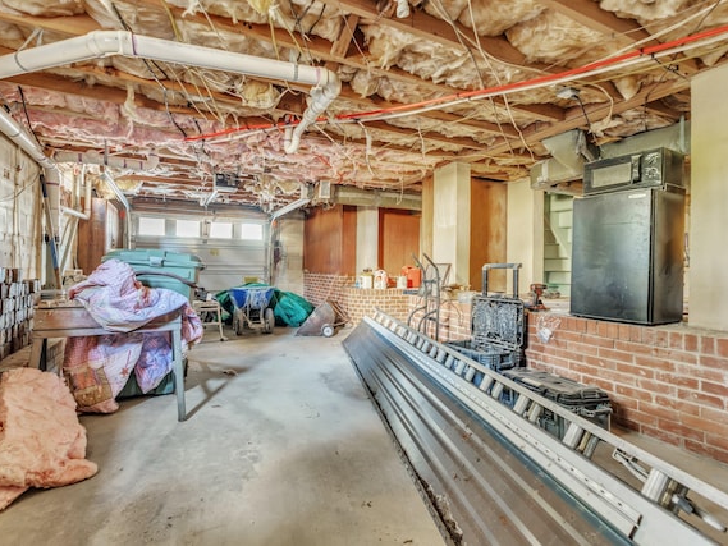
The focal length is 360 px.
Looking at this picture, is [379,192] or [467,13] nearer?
[467,13]

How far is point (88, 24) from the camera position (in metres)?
1.97

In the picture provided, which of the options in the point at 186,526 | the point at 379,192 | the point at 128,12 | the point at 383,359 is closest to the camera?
the point at 186,526

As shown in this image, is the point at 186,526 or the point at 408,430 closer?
the point at 186,526

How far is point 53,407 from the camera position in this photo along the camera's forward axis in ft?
6.60

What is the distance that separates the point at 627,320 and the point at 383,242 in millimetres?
4675

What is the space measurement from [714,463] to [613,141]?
2.93m

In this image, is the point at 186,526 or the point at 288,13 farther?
the point at 288,13

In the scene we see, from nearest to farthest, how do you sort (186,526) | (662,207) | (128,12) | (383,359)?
1. (186,526)
2. (128,12)
3. (662,207)
4. (383,359)

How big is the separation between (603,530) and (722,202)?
95.3 inches

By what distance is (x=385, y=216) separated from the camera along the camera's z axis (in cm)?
696

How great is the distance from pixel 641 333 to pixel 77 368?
411cm

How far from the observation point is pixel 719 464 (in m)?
2.14

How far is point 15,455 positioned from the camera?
5.46 feet

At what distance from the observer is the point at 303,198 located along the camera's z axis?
6146 millimetres

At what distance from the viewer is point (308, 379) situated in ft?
11.9

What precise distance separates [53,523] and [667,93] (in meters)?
4.56

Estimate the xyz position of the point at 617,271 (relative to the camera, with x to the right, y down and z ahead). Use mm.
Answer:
(1873, -10, 2714)

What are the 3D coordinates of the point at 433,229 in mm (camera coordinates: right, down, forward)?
(974, -622, 5118)

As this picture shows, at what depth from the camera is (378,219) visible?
6863 millimetres

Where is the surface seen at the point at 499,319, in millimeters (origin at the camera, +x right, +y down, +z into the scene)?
(1264, 432, 3388)

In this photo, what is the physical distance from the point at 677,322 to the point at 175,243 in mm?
8898

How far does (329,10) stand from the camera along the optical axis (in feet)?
6.55
